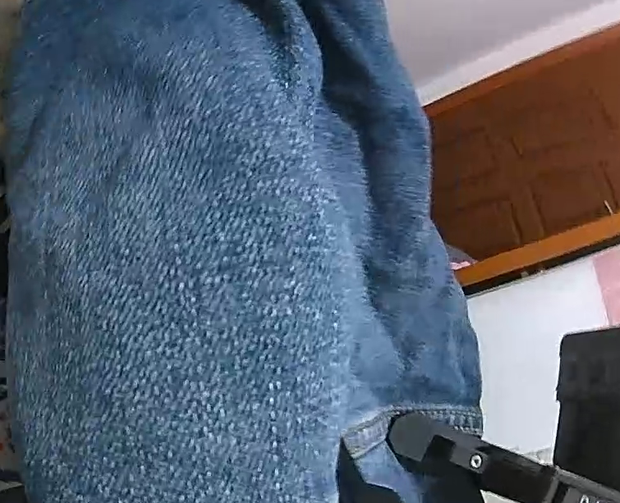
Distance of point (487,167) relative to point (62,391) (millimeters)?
2077 millimeters

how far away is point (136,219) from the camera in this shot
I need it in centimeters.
8.0 centimeters

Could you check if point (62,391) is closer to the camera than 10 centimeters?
yes

